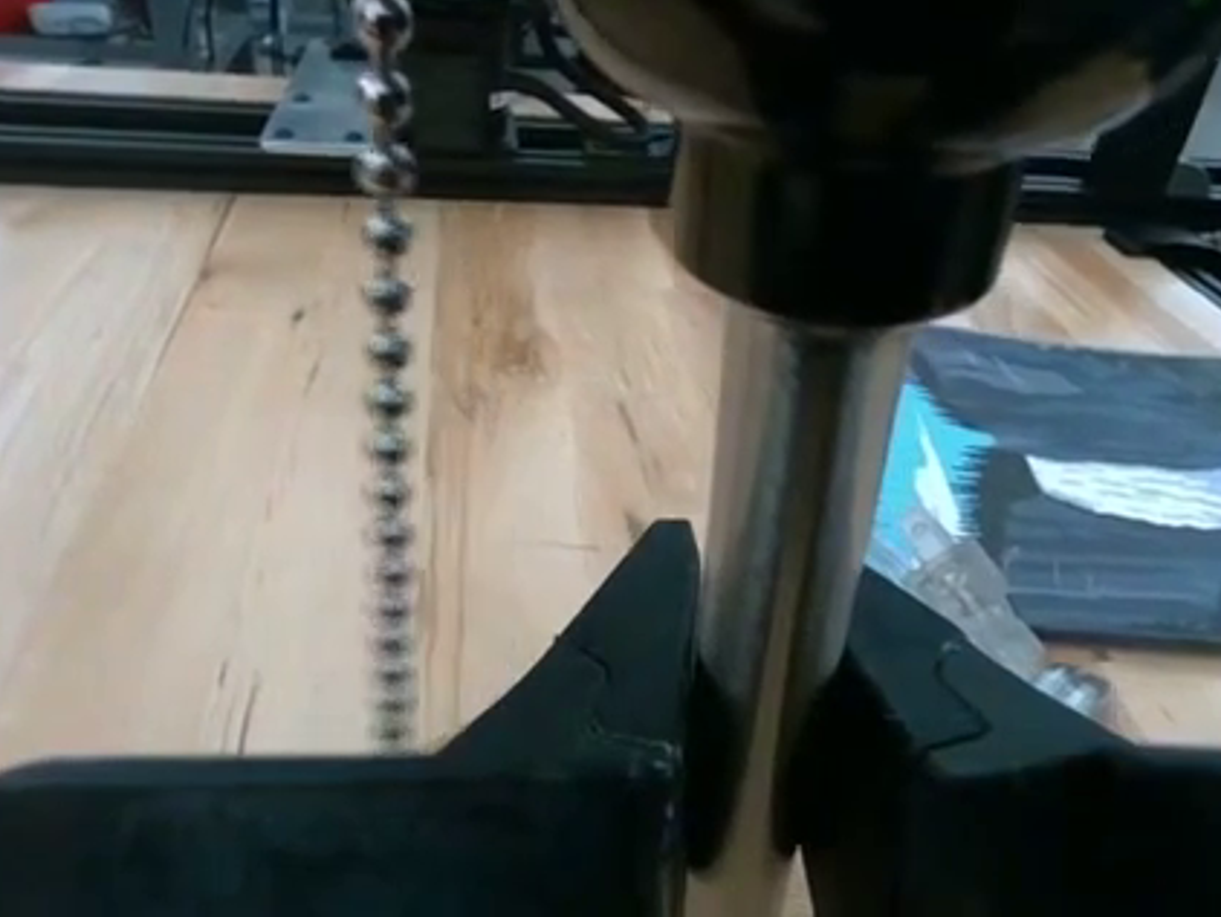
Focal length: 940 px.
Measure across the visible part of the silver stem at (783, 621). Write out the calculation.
Real size ≈ 1.1 cm
Endpoints: (702, 609), (845, 630)
Size in pixels = sqrt((845 - 702)^2 + (630 - 609)^2) = 145 px
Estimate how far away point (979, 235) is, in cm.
5.9
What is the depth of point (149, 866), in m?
0.036
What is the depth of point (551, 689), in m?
0.065
